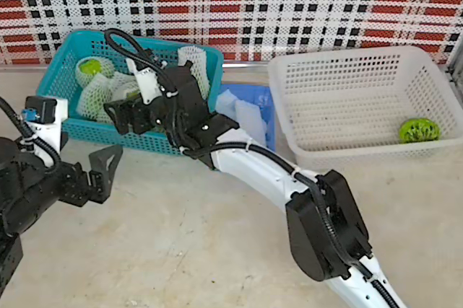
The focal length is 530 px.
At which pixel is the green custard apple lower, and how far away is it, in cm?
(412, 130), 103.1 cm
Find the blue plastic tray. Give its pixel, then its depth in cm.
(256, 94), 113.5 cm
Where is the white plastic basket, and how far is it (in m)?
(352, 104), 1.150 m
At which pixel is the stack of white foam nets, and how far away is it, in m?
(246, 115), 1.099 m
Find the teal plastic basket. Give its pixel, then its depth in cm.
(63, 51), 113.8 cm
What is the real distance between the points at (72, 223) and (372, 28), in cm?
78.6
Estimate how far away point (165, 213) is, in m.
0.999
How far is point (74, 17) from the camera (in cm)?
118.4
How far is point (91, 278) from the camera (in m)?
0.918
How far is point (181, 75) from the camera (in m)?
0.854
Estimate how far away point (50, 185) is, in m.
0.661
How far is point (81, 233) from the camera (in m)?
0.980
